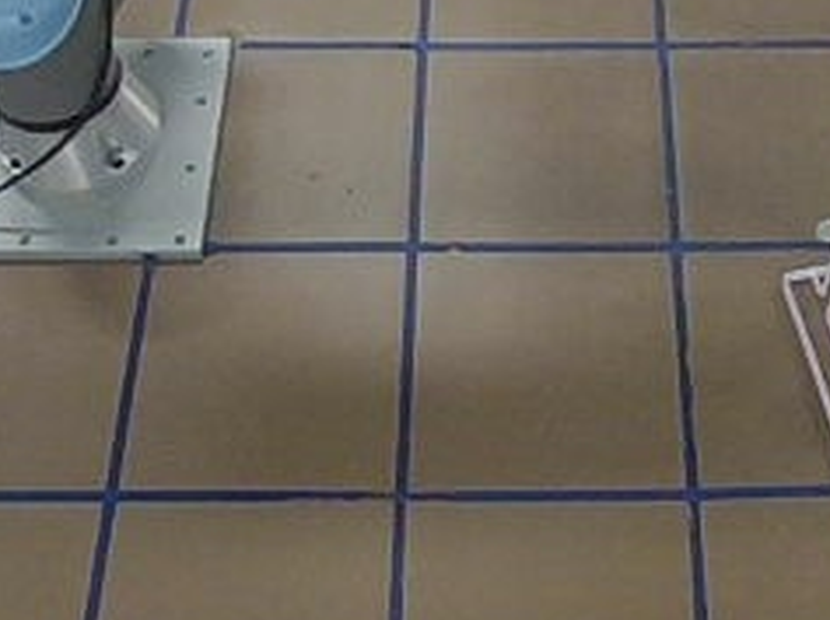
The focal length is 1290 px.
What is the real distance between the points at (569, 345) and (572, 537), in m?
0.176
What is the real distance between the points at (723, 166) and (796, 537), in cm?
36.8
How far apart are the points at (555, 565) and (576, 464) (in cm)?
8.9
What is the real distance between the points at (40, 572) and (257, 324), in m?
0.272
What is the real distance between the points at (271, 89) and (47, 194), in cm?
23.5
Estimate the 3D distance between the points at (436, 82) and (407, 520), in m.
0.454
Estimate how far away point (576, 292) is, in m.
1.158
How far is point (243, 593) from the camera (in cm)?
102.4
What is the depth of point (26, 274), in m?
1.170
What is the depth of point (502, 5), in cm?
132.6
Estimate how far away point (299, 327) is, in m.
1.145
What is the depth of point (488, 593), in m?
1.023
